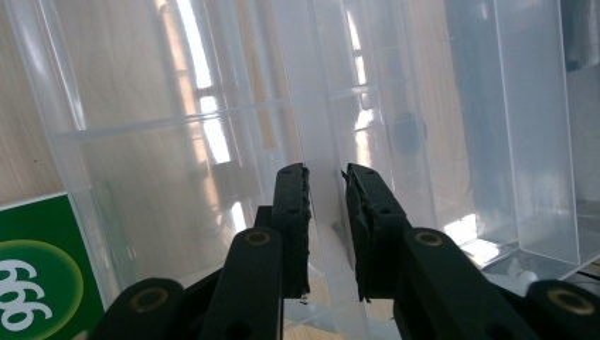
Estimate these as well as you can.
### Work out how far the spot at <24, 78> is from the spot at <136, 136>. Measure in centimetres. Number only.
7.9

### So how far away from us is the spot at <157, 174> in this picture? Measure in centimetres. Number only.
24.3

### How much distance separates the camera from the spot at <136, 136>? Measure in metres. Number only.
0.239

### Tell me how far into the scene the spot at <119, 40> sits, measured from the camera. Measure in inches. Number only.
9.2

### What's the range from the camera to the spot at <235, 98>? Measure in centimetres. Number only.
26.8

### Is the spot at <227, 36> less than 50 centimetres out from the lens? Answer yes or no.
yes

